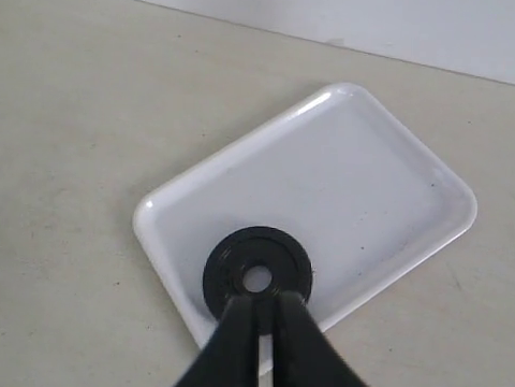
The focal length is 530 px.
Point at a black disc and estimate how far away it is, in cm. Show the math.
Pixel: (256, 246)
Opposite edges: (212, 314), (298, 243)
Size in the image = √((298 − 212)² + (314 − 243)²) = 112 px
True size ≈ 9.5 cm
Depth = focal length × true size / size in the image = 530 × 9.5 / 112 = 45.0 cm
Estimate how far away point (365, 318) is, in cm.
43.3
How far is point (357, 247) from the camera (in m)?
0.466
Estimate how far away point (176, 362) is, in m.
0.431
